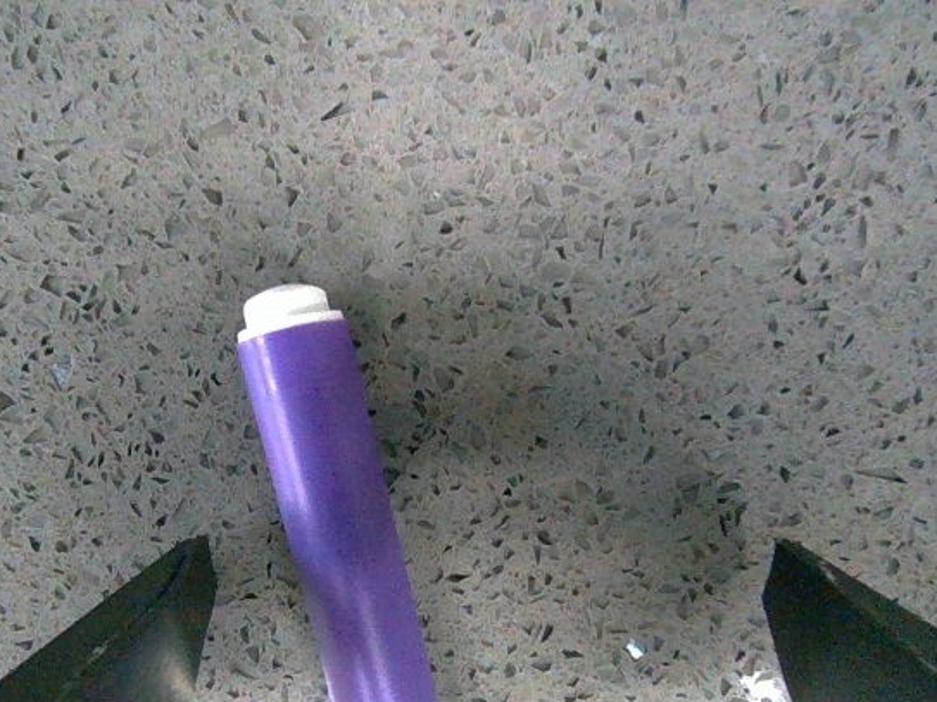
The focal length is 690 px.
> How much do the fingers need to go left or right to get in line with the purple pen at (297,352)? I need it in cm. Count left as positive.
2.5
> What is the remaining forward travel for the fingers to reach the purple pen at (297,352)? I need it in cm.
0.6
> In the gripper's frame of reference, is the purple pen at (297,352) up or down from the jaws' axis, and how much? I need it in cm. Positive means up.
3.2
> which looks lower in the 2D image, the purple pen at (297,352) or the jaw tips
the jaw tips
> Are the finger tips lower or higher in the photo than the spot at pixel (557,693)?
higher
